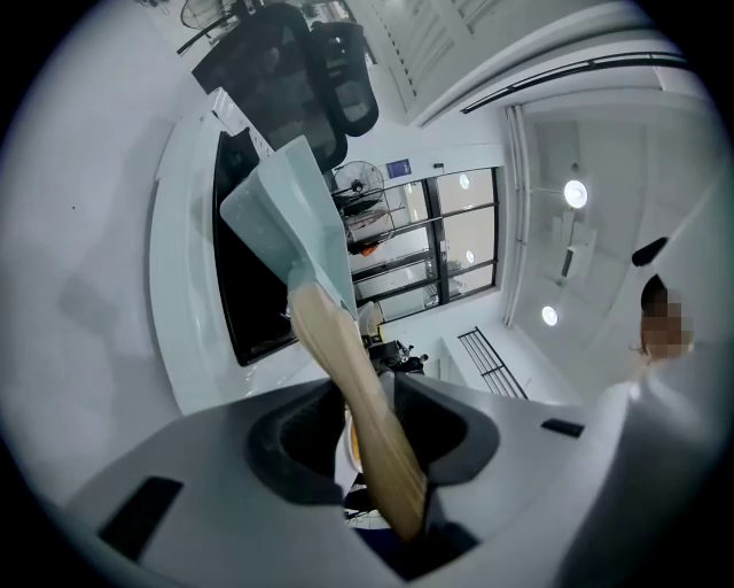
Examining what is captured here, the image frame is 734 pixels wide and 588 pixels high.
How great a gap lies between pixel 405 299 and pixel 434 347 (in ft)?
7.28

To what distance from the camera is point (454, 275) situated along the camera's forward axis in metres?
4.55

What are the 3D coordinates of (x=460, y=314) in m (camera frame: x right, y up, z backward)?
(2.797, -0.675, -4.919)

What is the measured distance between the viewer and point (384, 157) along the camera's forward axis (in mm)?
2707

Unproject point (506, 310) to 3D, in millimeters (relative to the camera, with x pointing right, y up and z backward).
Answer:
(4599, -624, -4906)

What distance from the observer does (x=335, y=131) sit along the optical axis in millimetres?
436

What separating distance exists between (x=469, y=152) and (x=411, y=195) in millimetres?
1583

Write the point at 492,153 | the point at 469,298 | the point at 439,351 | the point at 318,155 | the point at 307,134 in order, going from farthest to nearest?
the point at 439,351, the point at 469,298, the point at 492,153, the point at 318,155, the point at 307,134

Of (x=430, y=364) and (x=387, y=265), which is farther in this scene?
(x=430, y=364)

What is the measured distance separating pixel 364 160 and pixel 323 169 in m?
2.92

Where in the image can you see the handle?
(357, 395)

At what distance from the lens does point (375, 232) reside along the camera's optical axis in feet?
11.95

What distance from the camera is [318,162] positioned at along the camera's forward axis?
0.50m

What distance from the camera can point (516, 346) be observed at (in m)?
4.27

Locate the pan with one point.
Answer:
[294,218]

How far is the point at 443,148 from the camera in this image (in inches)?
104.53

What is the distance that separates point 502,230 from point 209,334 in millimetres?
5429

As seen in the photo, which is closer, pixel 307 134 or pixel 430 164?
pixel 307 134

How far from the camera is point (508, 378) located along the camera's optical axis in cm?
366.7
